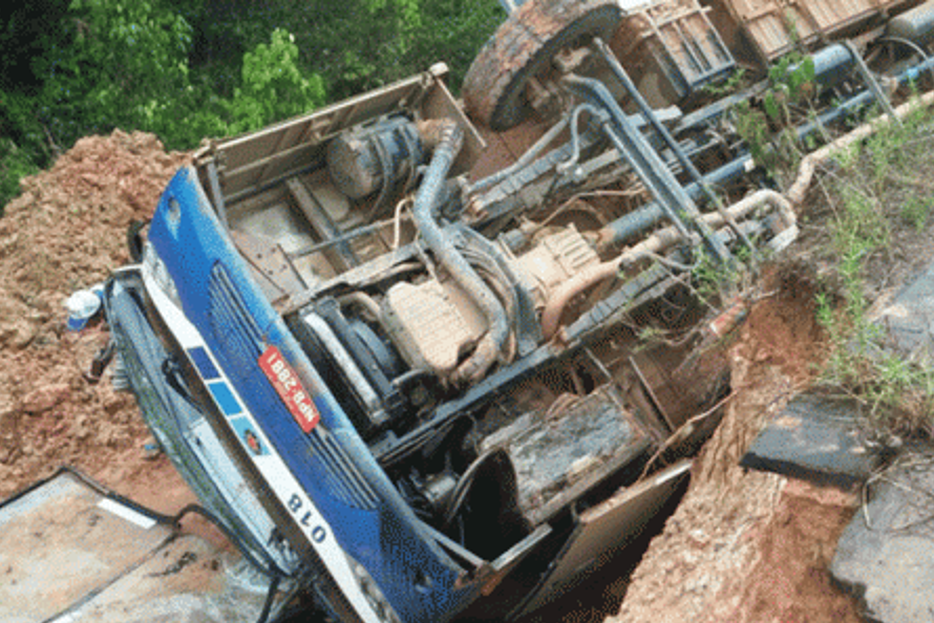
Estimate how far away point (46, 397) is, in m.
6.492
